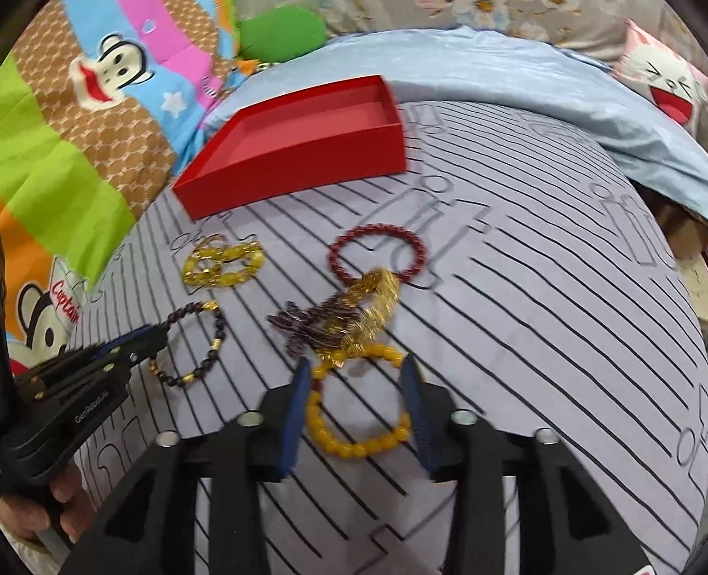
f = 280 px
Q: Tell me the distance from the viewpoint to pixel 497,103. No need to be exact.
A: 32 cm
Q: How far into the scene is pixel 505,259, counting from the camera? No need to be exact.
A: 17 cm
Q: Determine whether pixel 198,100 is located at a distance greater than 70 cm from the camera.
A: Nope
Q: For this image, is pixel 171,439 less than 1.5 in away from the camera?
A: Nope
